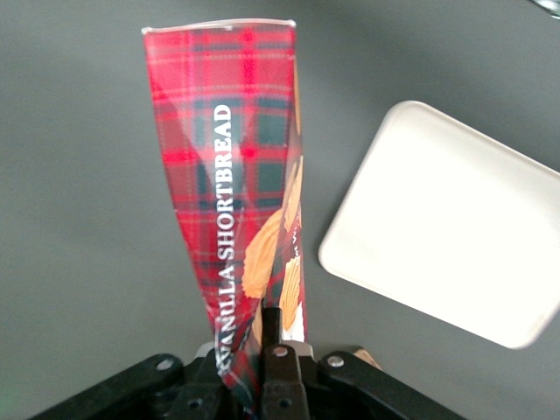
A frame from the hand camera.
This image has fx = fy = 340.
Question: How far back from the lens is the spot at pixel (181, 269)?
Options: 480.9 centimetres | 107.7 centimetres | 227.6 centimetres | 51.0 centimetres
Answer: 51.0 centimetres

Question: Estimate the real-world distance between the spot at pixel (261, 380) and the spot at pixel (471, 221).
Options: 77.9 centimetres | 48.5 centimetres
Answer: 48.5 centimetres

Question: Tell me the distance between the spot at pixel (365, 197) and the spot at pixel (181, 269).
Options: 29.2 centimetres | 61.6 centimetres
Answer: 29.2 centimetres

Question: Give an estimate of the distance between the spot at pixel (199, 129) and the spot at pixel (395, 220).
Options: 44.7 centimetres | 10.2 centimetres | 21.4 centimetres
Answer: 44.7 centimetres

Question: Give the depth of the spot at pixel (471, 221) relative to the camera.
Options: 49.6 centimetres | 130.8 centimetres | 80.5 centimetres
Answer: 49.6 centimetres

